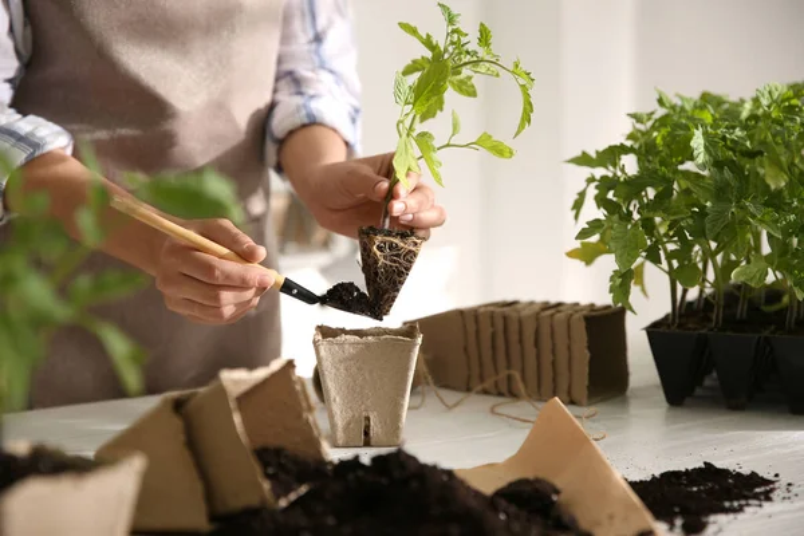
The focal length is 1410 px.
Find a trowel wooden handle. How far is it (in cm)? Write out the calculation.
Pixel: (185, 235)
Edges: (111, 198), (283, 282)
Size in pixels = sqrt((283 - 111)^2 + (282 - 198)^2) = 191 px
Actual size ≈ 13.4 cm
Depth = focal length * actual size / size in pixels = 1410 * 13.4 / 191 = 98.9 cm
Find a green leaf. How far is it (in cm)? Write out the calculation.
Pixel: (193, 196)
Edges: (137, 189), (241, 203)
Size in pixels = sqrt((241 - 137)^2 + (203 - 189)^2) = 105 px
Actual size ≈ 5.1 cm
Depth = focal length * actual size / size in pixels = 1410 * 5.1 / 105 = 68.5 cm
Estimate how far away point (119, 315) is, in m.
1.31
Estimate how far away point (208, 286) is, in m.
1.08
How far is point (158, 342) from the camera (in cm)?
133.0
